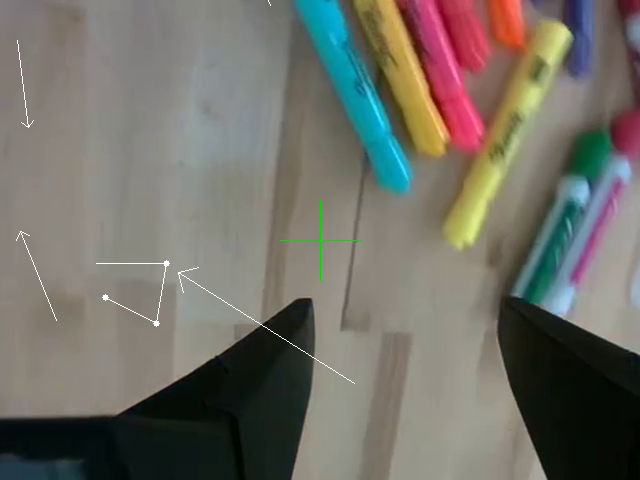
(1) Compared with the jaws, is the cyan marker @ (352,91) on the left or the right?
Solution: Hmm, left.
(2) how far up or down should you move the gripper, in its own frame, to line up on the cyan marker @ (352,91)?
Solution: Move 5 cm up.
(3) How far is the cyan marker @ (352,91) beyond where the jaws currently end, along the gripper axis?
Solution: Still 12 cm.
